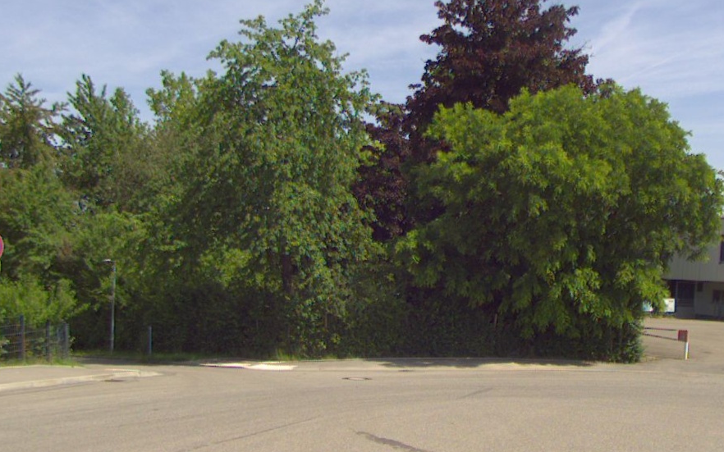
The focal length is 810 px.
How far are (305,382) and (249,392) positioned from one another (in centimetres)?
270

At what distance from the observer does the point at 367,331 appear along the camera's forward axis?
27.4 meters

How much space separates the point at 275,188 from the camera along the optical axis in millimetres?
26578

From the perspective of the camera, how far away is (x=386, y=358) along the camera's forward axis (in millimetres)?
25796

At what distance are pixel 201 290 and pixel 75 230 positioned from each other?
12.6m

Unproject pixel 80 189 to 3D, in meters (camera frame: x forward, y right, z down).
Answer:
(51.21, -17.67, -2.11)

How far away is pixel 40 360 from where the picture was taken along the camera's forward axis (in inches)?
762

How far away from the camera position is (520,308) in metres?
27.9

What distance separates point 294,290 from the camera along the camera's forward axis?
2803cm

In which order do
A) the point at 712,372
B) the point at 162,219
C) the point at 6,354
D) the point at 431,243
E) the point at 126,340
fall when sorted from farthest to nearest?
1. the point at 126,340
2. the point at 162,219
3. the point at 431,243
4. the point at 712,372
5. the point at 6,354

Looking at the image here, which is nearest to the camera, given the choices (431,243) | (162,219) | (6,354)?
(6,354)

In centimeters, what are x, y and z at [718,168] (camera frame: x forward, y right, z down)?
(2823, 1223, -184)

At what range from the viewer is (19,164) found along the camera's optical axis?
44.1 meters

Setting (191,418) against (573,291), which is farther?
(573,291)

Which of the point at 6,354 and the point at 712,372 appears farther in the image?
the point at 712,372

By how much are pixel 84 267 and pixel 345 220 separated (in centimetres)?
1520

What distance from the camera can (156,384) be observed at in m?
16.1

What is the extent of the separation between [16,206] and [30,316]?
25105mm

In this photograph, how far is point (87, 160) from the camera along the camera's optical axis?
4931cm

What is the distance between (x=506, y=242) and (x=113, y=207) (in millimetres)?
21244

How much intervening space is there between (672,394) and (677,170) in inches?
515

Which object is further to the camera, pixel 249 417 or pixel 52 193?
pixel 52 193

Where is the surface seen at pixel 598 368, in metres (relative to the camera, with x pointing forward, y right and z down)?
(23.56, 6.97, 4.05)
